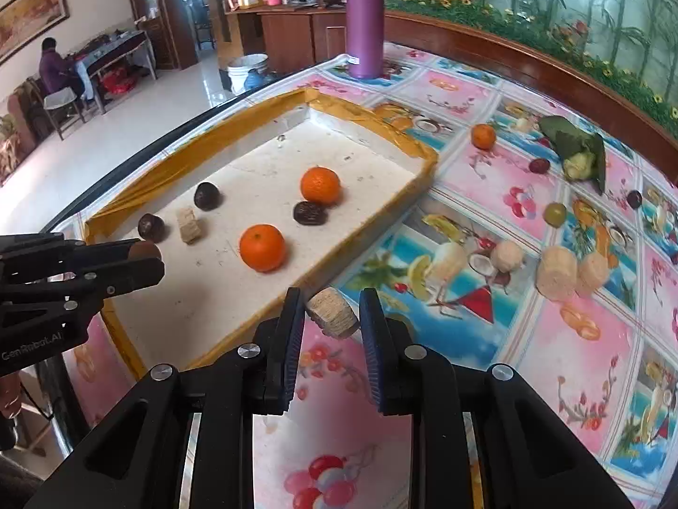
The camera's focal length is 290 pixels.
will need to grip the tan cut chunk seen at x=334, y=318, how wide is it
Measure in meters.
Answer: Probably around 0.016 m.
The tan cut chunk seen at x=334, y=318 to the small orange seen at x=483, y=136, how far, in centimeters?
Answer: Looks like 28.9 cm.
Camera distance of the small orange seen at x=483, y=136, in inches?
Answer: About 11.6 in.
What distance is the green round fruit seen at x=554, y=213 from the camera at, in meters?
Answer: The camera is 0.219 m from the green round fruit seen at x=554, y=213.
